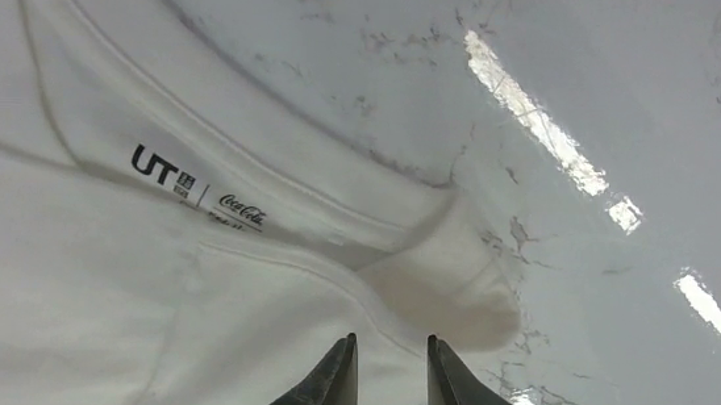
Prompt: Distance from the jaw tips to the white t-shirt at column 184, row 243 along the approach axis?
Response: 1.9 inches or so.

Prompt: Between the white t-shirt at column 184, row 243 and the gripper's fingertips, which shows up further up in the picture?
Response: The white t-shirt at column 184, row 243 is further up in the picture.

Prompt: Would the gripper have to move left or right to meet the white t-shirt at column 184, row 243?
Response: Left.

